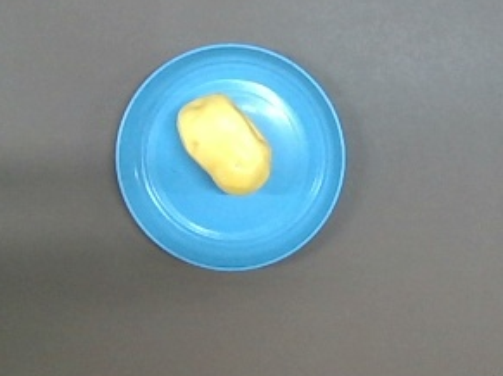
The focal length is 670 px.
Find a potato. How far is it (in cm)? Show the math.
Pixel: (223, 149)
Edge pixels: (187, 102), (263, 185)
Size in pixels = √((263 − 187)² + (185 − 102)²) = 113 px
Real size ≈ 9.3 cm
Distance from the camera = focal length × real size ÷ size in pixels = 670 × 9.3 ÷ 113 = 55.1 cm
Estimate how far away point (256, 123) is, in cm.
58.7
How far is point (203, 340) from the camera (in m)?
0.612
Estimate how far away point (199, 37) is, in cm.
58.8
